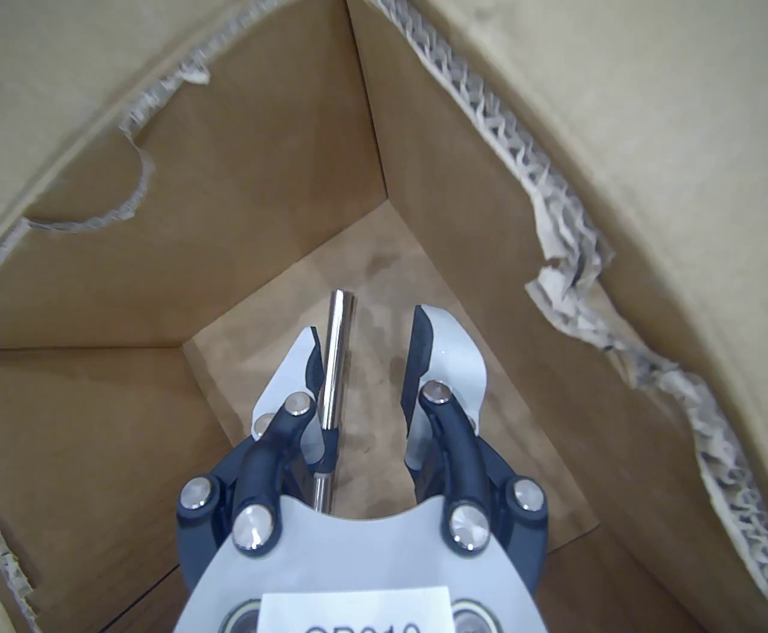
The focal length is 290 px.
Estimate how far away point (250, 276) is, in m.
0.222
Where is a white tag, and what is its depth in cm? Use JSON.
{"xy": [357, 612], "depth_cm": 4.9}
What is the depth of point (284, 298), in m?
0.242
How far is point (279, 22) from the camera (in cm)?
9.1
